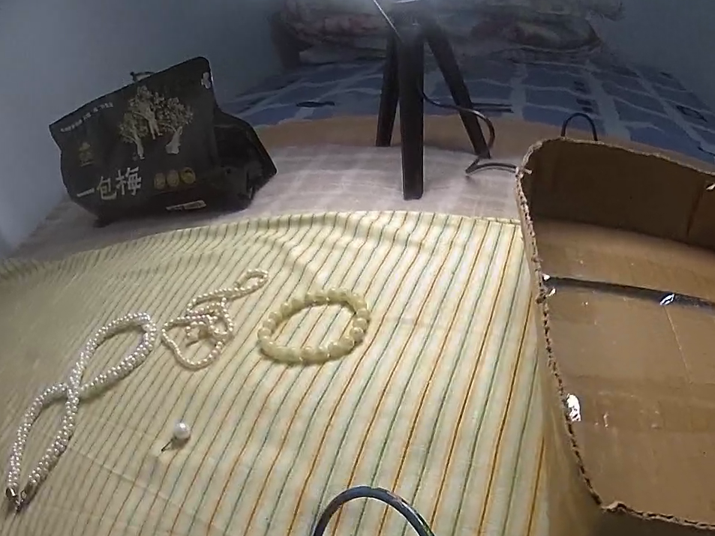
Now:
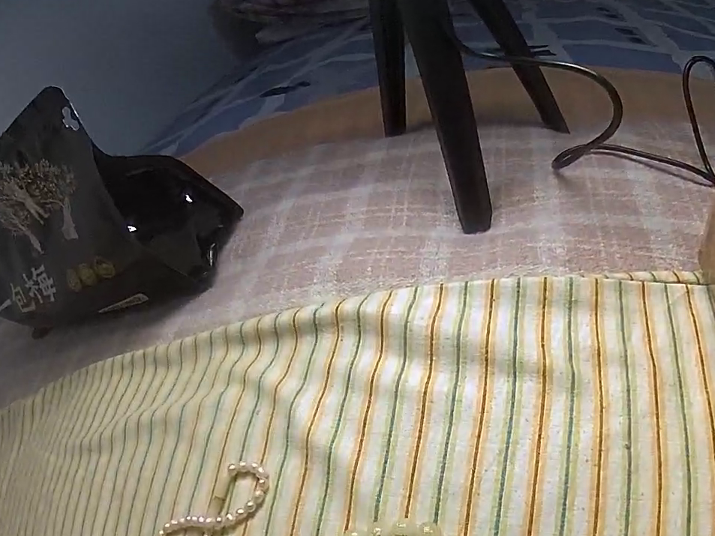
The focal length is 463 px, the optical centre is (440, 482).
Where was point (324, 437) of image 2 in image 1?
[304, 261]
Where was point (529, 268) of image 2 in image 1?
[430, 210]
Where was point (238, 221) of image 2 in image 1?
[272, 176]
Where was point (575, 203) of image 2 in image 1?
[471, 190]
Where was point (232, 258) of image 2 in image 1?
[264, 195]
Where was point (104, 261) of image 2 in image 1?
[190, 171]
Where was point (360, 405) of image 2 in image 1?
[326, 252]
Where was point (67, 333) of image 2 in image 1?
[130, 222]
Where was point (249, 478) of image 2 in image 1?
[257, 277]
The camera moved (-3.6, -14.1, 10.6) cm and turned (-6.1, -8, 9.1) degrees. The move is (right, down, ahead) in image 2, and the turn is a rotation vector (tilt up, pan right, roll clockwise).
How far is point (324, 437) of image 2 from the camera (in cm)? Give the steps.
In image 1: (304, 261)
Lens distortion: too large to triangulate
Estimated depth ≈ 15.0 cm
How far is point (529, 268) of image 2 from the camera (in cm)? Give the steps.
In image 1: (430, 210)
Lens distortion: too large to triangulate
Estimated depth ≈ 16.3 cm
